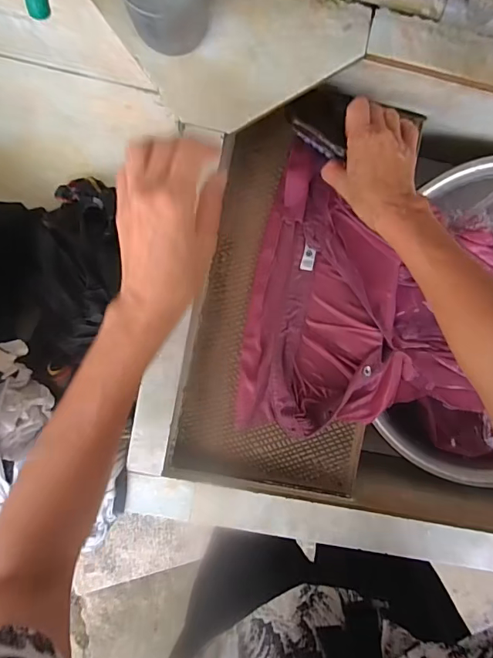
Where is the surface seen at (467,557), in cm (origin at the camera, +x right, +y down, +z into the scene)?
(24.4, 25.1, 44.7)

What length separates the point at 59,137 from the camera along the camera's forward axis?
0.630 m

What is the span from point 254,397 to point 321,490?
0.130 metres

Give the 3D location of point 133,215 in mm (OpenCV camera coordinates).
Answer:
(-77, -78, 316)

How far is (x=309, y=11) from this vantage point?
1.356ft

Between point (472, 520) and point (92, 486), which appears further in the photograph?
point (472, 520)

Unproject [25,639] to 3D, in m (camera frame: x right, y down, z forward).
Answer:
(-0.127, 0.180, 0.255)

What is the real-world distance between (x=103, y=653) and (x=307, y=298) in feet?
4.382

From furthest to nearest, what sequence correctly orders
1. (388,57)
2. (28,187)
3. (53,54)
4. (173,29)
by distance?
1. (28,187)
2. (53,54)
3. (388,57)
4. (173,29)

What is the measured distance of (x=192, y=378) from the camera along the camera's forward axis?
0.488 m

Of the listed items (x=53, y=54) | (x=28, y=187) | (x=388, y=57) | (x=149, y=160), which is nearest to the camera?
(x=149, y=160)

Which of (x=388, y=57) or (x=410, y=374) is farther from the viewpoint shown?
(x=410, y=374)

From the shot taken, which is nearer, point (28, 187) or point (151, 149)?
point (151, 149)

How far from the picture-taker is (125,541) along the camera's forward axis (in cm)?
123.7

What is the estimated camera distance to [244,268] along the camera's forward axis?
0.484 metres

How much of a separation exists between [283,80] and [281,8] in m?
0.060

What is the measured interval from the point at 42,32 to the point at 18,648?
0.595 meters

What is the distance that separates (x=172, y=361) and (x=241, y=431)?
109 mm

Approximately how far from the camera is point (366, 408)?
477 mm

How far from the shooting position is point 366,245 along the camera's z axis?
1.606ft

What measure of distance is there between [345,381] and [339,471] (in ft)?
0.335

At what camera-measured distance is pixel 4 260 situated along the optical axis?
1.956ft

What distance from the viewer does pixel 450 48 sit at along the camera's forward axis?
414mm
